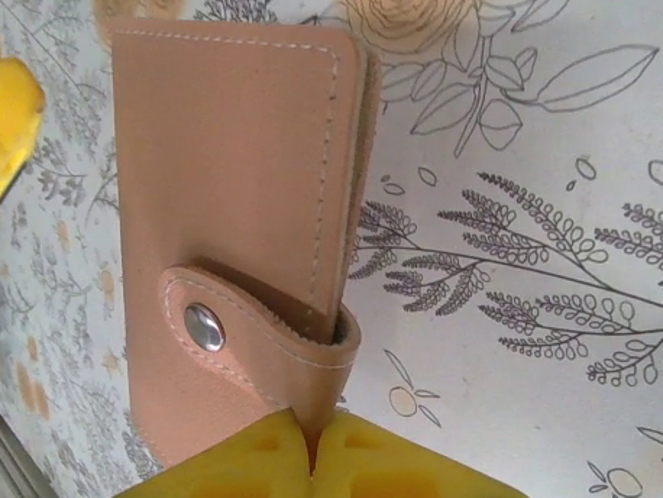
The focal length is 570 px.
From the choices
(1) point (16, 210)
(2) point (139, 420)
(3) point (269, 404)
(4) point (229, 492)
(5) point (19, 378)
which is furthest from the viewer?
(5) point (19, 378)

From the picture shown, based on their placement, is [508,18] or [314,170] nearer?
[314,170]

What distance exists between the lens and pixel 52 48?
0.272m

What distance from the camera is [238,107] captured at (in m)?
0.089

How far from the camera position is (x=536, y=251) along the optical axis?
11.3 cm

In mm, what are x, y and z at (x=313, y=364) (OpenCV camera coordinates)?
(-3, 16, 82)

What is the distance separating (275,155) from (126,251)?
56 millimetres

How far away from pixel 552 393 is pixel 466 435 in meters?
0.026

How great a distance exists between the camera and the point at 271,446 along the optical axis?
80 millimetres

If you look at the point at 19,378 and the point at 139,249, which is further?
the point at 19,378

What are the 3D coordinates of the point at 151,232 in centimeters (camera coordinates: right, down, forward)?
(-3.7, -0.3, 11.5)

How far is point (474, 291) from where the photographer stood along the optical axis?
12.5cm

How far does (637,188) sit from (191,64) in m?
0.079

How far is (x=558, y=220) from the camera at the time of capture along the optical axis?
0.356 ft

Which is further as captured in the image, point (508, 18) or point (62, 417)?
point (62, 417)

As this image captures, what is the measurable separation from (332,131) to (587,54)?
0.172ft

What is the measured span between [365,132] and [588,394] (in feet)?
0.231

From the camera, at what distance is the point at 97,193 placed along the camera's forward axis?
0.863 feet

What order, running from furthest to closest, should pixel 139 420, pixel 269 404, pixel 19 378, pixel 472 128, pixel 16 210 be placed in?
pixel 19 378 > pixel 16 210 > pixel 139 420 > pixel 472 128 > pixel 269 404

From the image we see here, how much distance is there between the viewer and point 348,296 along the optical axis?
15.3 cm

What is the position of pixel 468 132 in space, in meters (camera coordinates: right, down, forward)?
(0.028, -0.024, 0.119)

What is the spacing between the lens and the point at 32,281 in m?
0.366
